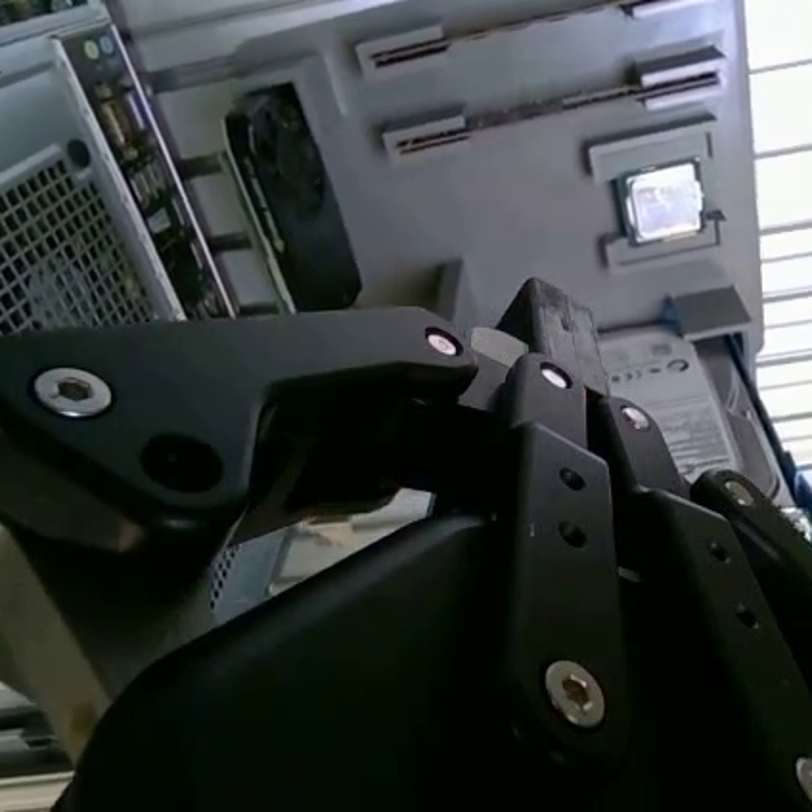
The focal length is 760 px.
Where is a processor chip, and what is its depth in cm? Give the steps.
Pixel: (663, 200)
Edge pixels: (626, 209), (701, 196)
Size in the image = √((701 - 626)² + (209 - 196)²) = 76 px
Actual size ≈ 3.4 cm
Depth = focal length × actual size / size in the image = 760 × 3.4 / 76 = 34.0 cm
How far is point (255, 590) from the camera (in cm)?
37.1
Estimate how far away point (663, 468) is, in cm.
11.6
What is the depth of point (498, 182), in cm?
35.0
